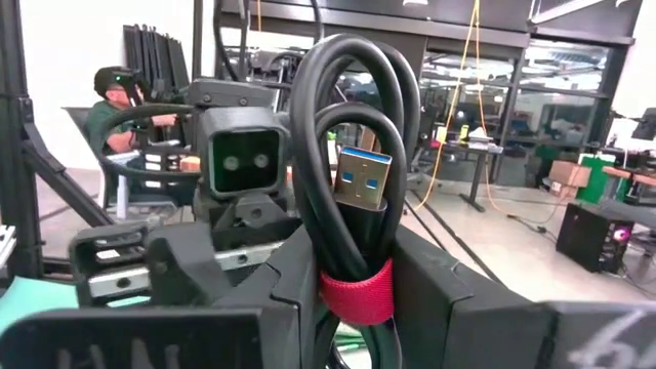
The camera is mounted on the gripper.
(1) Depth reading at the red strap @ 358,292?
A) 0.08 m
B) 0.02 m
C) 0.01 m
D) 0.04 m
Solution: A
(2) Which lies at a shorter distance from the camera: the spot at 617,181 or the spot at 441,32?
A) the spot at 617,181
B) the spot at 441,32
Solution: A
(3) Could you estimate how far the spot at 395,208 is from the camera?
A) 0.81 m
B) 0.18 m
C) 0.39 m
D) 0.09 m
Solution: D
